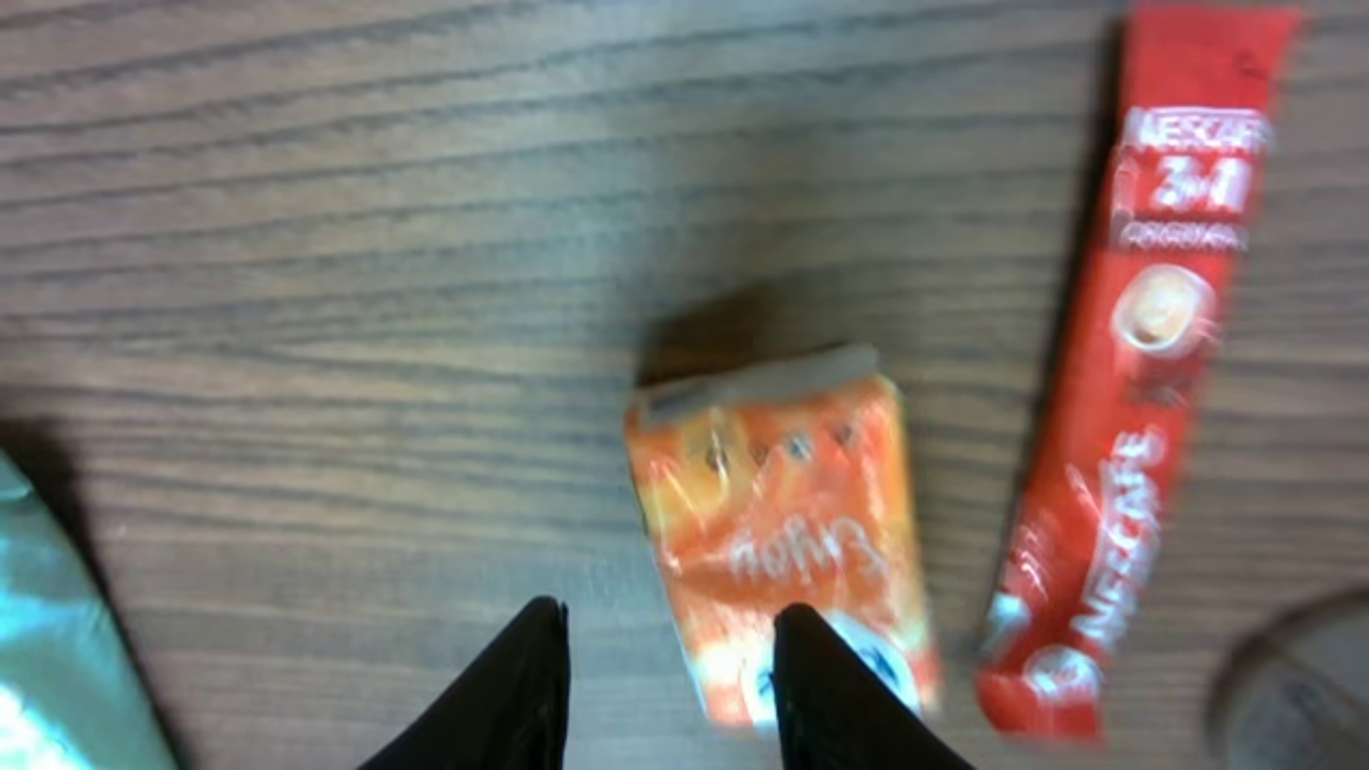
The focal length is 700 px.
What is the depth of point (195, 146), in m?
0.139
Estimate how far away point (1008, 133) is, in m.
0.131
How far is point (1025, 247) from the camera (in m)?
0.138
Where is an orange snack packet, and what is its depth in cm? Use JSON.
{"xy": [766, 448], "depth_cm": 11.9}
